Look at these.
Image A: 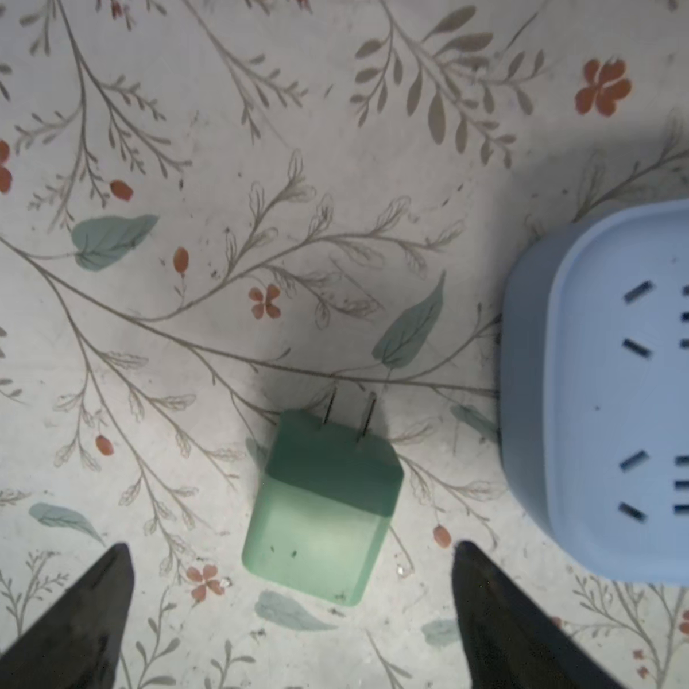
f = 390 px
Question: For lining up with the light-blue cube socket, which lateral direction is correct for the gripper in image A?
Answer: right

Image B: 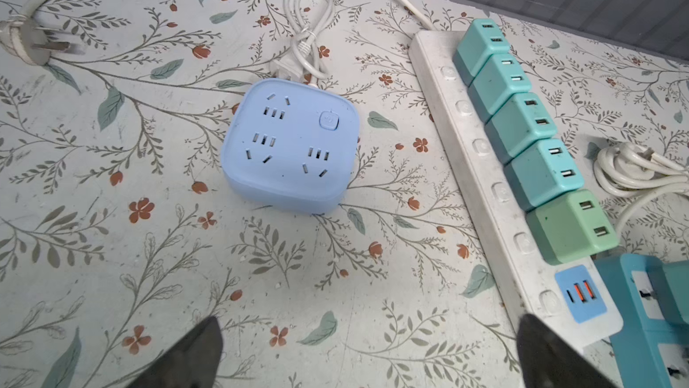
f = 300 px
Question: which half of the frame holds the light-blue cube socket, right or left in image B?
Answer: right

